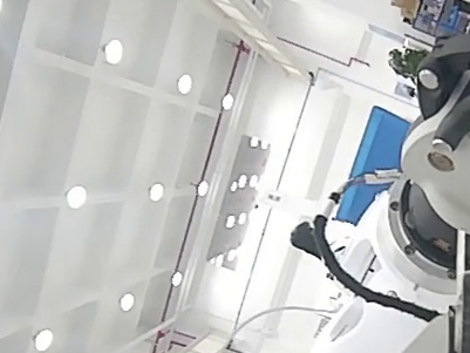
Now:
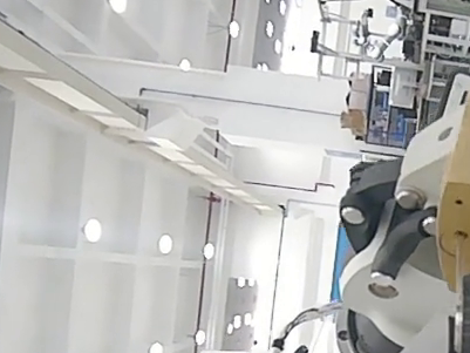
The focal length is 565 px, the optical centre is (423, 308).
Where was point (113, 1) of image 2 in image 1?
out of view
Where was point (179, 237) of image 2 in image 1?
[200, 80]
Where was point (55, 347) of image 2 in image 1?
[57, 163]
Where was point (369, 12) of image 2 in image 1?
out of view
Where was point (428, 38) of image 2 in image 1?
out of view
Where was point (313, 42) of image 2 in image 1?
out of view
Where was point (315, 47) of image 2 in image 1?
out of view
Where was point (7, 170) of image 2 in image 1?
out of view
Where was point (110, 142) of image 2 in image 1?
out of view
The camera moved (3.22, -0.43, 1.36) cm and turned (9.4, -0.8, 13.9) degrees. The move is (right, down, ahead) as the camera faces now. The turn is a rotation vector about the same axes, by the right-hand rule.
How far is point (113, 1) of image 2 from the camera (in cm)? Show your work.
Match in image 1: out of view, so can't triangulate
Depth ≈ 410.9 cm
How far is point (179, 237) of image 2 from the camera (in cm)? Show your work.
Match in image 1: (200, 80)
Lens distortion: small
Corrected for the turn = (200, 80) rotated by (-9.4, 0.8, -13.9) degrees = (183, 237)
Parallax in x = 183 − 179 = 4 px, too small to triangulate
Depth ≈ 595.0 cm
